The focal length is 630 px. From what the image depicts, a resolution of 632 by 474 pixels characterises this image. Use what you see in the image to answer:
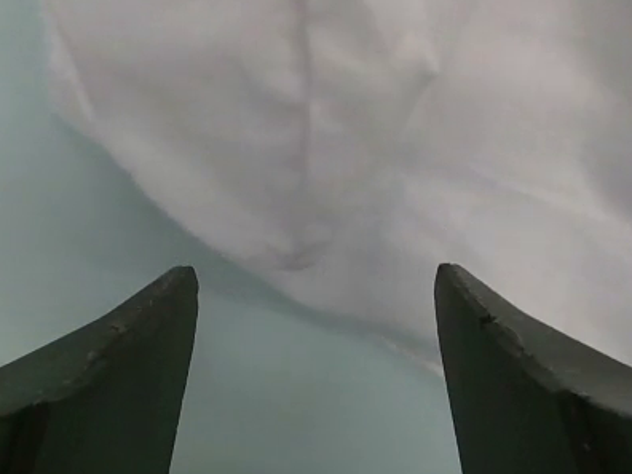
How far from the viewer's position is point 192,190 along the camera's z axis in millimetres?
190

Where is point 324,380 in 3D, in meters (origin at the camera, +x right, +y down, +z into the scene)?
(0.003, 0.051, 0.223)

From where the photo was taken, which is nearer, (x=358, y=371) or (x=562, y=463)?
(x=562, y=463)

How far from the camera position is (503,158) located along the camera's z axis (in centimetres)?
18.4

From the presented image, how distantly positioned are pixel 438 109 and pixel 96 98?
102mm

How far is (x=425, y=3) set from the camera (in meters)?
0.171

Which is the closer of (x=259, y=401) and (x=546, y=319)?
(x=546, y=319)

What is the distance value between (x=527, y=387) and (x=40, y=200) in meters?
0.180

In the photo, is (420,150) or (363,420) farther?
(363,420)

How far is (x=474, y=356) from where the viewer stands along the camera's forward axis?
4.58 inches

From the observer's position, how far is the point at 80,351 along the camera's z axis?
9.5 cm

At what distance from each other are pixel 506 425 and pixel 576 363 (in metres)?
0.016

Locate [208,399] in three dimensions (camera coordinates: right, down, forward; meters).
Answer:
(-0.040, 0.060, 0.234)

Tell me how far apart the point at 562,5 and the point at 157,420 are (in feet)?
0.479

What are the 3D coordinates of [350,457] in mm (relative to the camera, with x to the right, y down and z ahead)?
(13, 82, 235)

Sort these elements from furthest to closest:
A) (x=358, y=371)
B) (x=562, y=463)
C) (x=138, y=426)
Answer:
1. (x=358, y=371)
2. (x=138, y=426)
3. (x=562, y=463)

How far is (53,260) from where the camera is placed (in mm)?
221

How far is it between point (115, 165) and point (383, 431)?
0.435ft

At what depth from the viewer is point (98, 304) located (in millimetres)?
225

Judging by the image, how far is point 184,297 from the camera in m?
0.140

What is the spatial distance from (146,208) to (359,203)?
72 mm

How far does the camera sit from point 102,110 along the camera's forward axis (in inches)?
7.31

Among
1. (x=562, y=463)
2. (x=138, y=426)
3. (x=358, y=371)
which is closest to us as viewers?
(x=562, y=463)
